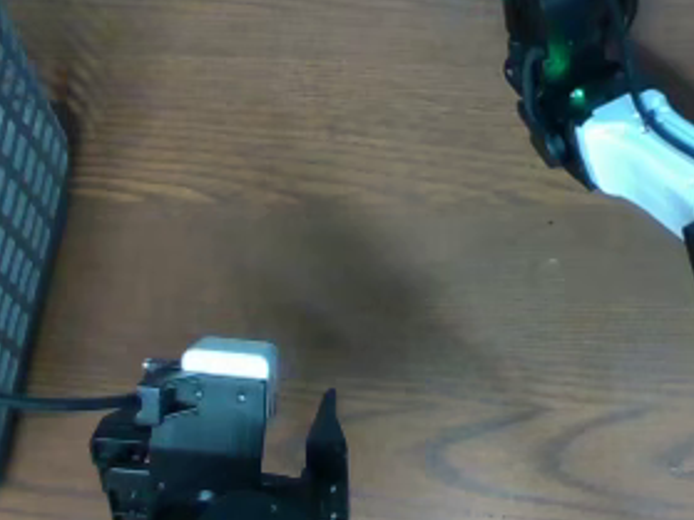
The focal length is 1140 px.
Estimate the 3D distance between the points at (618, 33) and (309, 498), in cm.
50.5
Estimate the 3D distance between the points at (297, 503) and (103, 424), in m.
0.108
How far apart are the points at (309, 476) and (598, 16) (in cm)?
43.7
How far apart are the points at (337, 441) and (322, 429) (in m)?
0.016
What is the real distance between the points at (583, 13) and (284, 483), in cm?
38.1
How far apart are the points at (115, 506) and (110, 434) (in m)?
0.037
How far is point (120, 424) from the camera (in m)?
0.578
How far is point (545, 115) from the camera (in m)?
0.797
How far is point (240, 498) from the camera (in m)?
0.473
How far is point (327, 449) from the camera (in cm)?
58.2
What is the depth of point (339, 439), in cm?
59.2
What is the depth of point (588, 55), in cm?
80.1
